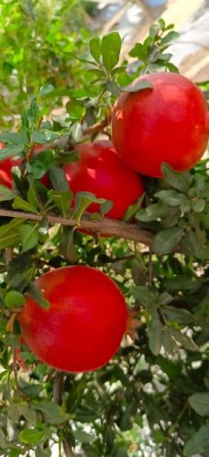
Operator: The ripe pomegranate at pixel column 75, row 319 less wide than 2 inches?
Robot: no
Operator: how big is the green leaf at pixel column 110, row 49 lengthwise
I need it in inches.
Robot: 1.3
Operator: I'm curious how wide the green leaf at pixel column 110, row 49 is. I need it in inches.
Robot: 0.6
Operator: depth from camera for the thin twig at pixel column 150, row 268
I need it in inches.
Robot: 29.1
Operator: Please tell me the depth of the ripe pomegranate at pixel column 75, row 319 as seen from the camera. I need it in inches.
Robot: 26.9
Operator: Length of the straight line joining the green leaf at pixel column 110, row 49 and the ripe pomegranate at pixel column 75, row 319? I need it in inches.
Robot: 8.5
